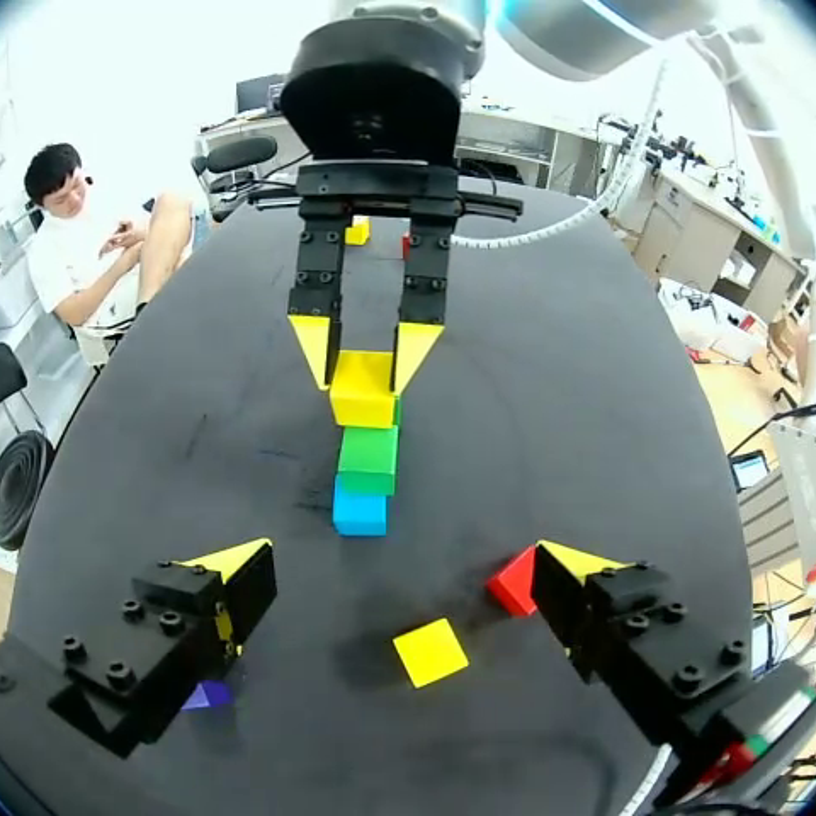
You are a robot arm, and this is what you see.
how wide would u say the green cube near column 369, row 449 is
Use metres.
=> The green cube near column 369, row 449 is roughly 0.030 metres across.
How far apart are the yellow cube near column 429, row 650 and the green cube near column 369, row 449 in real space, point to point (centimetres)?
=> A string stretched from the yellow cube near column 429, row 650 to the green cube near column 369, row 449 would measure 11.4 centimetres.
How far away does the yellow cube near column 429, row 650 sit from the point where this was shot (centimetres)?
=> From the viewpoint of this photo, the yellow cube near column 429, row 650 is 15.9 centimetres away.
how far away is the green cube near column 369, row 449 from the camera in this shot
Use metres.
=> The green cube near column 369, row 449 appears at a camera distance of 0.191 metres.
